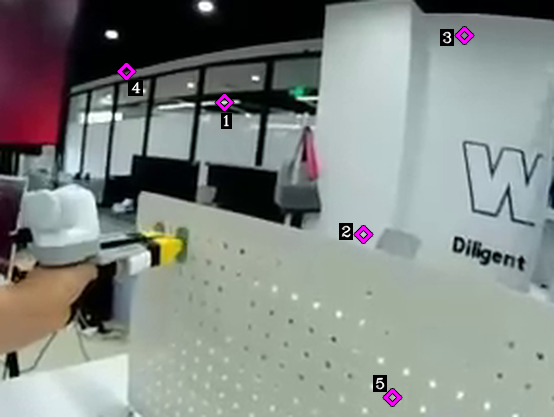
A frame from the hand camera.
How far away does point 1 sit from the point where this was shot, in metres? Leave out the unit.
4.57

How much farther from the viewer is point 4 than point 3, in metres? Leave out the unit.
2.99

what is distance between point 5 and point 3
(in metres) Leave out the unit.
2.87

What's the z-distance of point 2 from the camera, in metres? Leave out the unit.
2.67

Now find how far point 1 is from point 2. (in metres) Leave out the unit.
2.64

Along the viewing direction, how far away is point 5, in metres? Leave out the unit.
0.31

